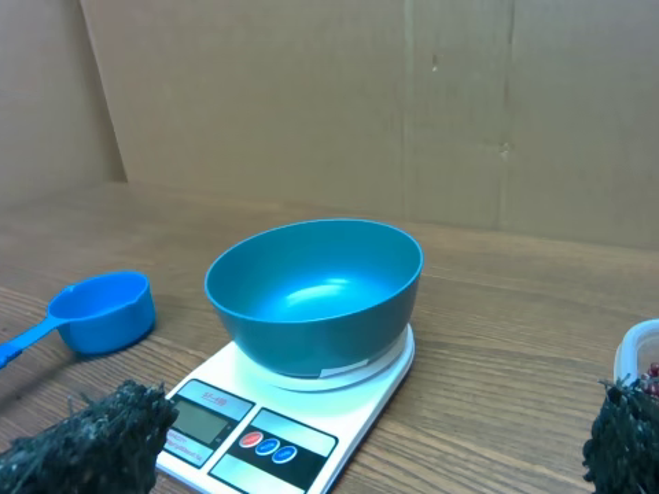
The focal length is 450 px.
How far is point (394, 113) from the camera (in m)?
0.639
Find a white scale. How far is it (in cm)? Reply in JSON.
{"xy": [268, 431], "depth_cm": 30.2}
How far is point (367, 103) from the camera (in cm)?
65.2
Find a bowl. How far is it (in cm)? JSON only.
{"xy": [310, 286], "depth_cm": 42.1}
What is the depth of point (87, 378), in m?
0.390
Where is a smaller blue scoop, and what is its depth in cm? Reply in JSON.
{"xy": [96, 324], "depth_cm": 39.8}
